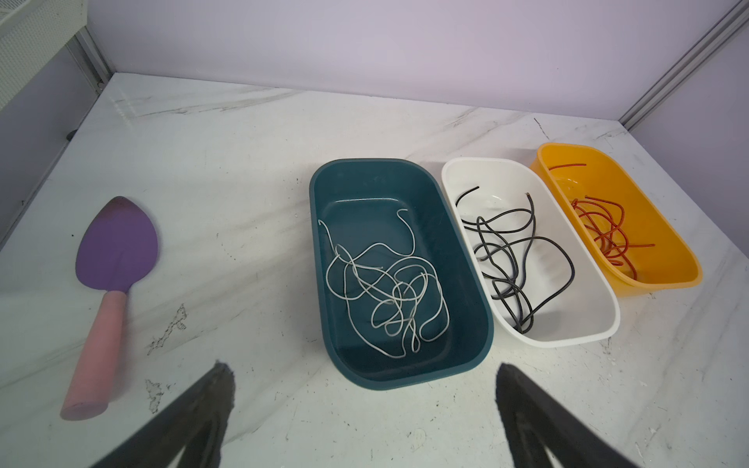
Determine how far the end effector tips are from the teal bin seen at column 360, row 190. Answer in mm. Digits only. -> 295
The purple trowel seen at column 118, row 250, left of the hand or right of it? -> left
If the end effector travels 90 millimetres straight along where it's pointed, does it stop short of the purple trowel? -> Yes.
